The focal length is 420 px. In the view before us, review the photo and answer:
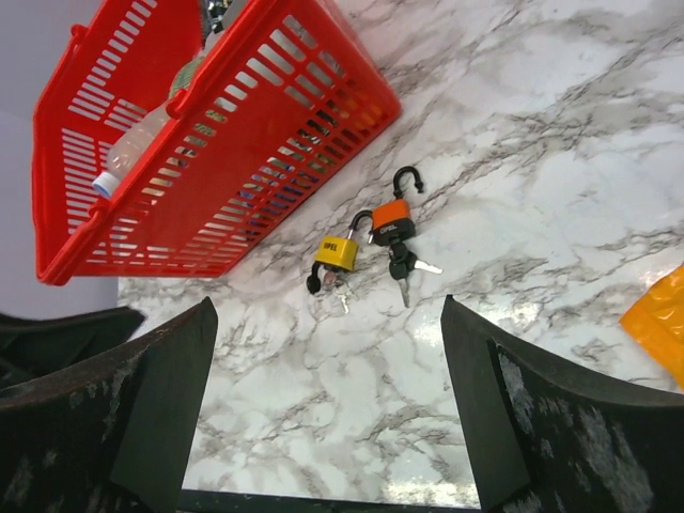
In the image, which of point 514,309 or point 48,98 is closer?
point 514,309

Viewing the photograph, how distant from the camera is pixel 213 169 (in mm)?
433

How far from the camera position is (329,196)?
554 millimetres

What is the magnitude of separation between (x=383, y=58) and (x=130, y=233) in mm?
377

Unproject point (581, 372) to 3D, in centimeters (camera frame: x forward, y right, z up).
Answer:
(8.6, 4.9, -2.4)

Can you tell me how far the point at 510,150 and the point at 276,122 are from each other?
0.769 ft

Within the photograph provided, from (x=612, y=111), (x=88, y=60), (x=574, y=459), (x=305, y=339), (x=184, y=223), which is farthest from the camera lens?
(x=88, y=60)

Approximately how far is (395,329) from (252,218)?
23.4cm

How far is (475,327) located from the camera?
11.6 centimetres

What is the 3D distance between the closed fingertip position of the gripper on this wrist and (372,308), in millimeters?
337

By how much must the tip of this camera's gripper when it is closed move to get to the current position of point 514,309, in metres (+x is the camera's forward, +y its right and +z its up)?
(0.239, 0.164, -0.027)

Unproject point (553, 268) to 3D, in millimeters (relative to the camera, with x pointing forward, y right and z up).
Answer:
(374, 187, -9)

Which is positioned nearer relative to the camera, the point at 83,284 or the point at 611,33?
the point at 611,33

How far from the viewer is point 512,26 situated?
1.441ft

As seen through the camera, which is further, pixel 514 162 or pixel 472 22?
pixel 472 22

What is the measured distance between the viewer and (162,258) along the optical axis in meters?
0.538

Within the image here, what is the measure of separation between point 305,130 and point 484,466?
397 mm

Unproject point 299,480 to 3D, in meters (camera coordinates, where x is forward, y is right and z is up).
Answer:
(0.502, -0.054, -0.267)

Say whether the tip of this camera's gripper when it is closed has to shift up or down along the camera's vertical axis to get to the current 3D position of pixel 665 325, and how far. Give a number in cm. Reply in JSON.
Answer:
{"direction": "down", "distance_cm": 2.6}

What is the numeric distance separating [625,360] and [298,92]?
365 mm

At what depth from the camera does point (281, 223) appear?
0.599m

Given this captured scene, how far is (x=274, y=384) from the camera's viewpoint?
1.818ft

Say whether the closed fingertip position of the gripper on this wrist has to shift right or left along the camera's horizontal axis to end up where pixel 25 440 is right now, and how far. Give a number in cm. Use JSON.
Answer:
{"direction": "left", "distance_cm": 4.1}

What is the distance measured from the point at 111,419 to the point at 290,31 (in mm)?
333

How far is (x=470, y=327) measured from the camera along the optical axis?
0.118 m

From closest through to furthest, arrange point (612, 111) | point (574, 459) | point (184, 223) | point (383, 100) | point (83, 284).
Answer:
point (574, 459)
point (612, 111)
point (383, 100)
point (184, 223)
point (83, 284)

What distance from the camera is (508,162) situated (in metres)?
0.417
